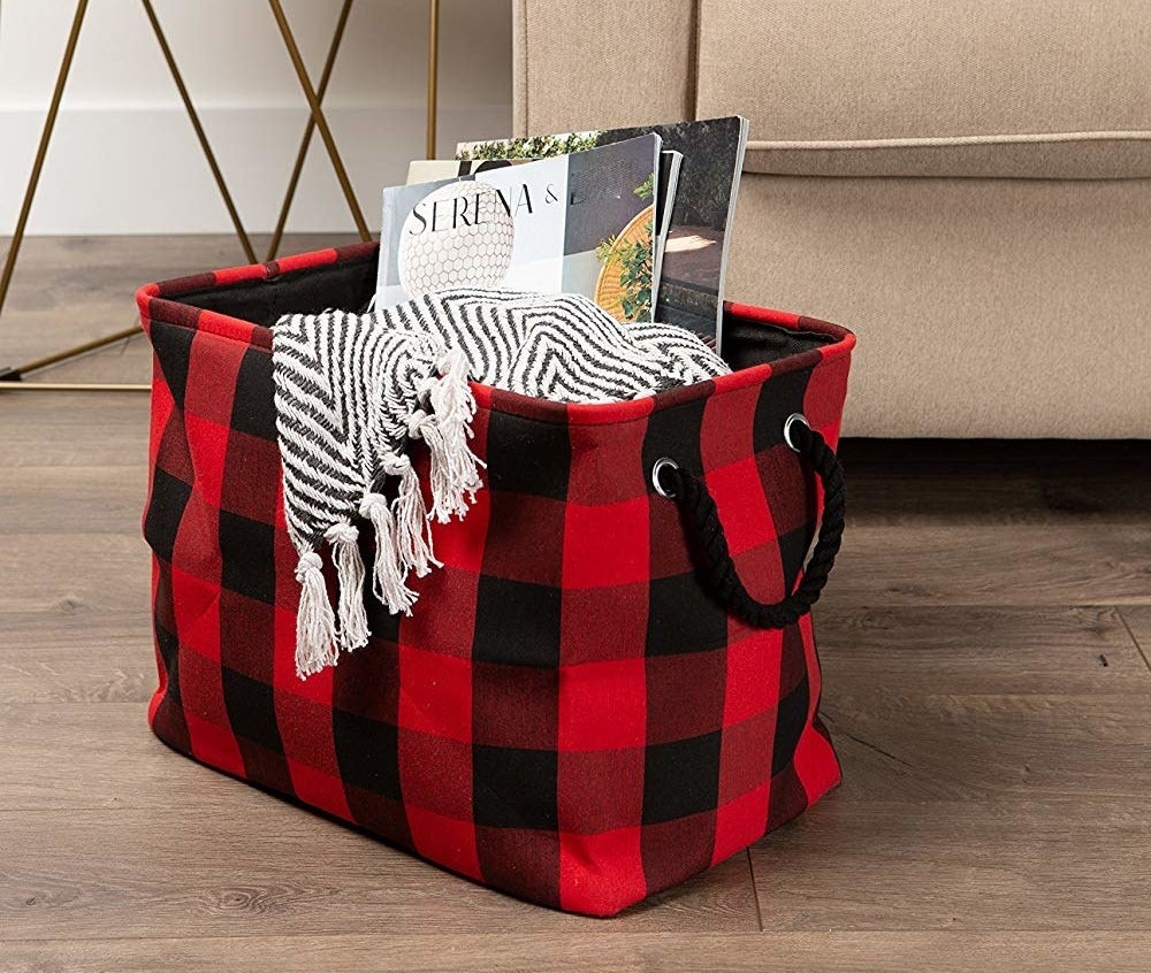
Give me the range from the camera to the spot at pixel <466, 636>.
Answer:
About 1.33m
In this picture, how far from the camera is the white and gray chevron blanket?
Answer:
About 1.29m
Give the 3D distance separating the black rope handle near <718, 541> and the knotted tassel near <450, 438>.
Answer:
About 0.16m
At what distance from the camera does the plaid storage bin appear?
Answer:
About 1.31m
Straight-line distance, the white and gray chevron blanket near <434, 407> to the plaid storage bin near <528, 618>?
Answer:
About 0.13m
